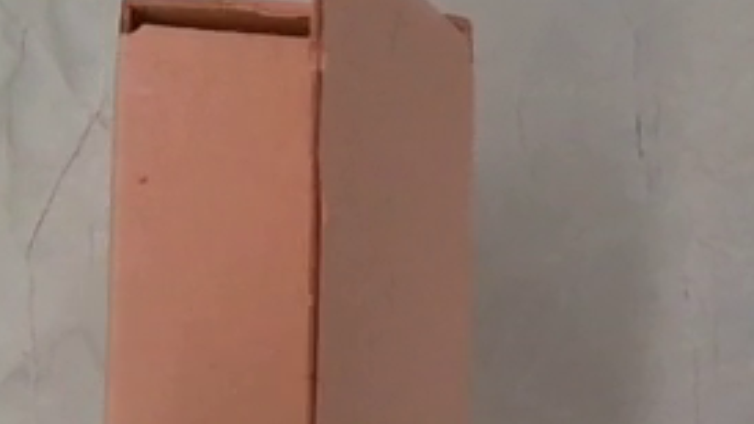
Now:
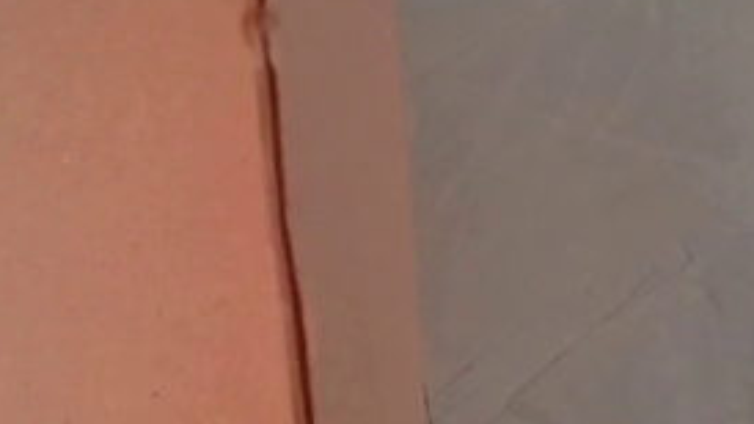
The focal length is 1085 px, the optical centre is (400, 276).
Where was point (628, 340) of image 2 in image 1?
out of view
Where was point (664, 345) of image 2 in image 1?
out of view
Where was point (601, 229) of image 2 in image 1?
out of view
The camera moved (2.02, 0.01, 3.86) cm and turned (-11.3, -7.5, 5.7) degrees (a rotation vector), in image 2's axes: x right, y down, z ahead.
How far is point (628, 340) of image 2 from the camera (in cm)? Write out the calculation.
Same point in image 1: out of view, so can't triangulate
Depth ≈ 19.8 cm
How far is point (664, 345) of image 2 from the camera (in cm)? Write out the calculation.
Same point in image 1: out of view, so can't triangulate
Depth ≈ 19.8 cm
